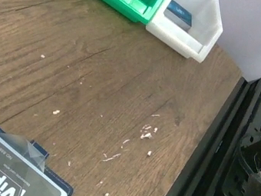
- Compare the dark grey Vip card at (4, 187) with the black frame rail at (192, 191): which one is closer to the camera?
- The dark grey Vip card.
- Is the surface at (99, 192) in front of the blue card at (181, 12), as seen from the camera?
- Yes.
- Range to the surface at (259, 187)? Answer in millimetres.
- 91 millimetres.
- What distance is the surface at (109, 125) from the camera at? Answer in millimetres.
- 371 millimetres.
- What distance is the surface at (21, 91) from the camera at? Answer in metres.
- 0.320 metres.
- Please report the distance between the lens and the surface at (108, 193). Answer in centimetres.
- 32.1 centimetres.
